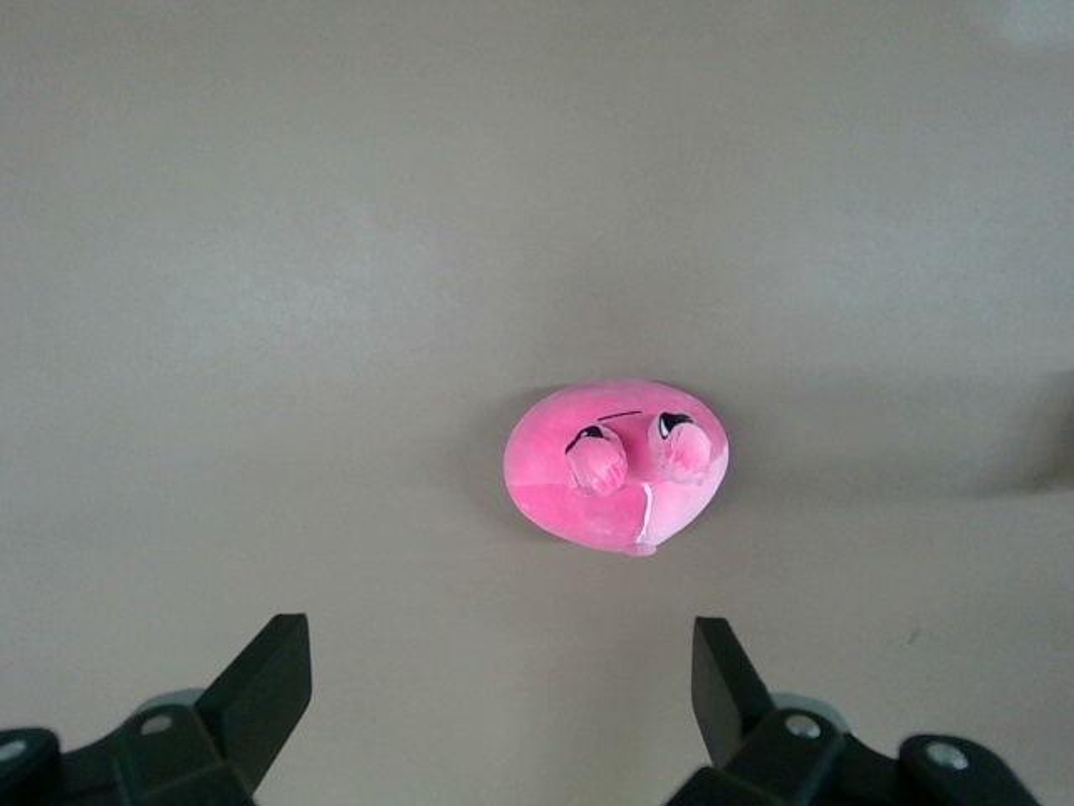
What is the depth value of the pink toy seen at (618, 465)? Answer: 47.6 cm, roughly.
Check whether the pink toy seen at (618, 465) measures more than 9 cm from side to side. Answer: yes
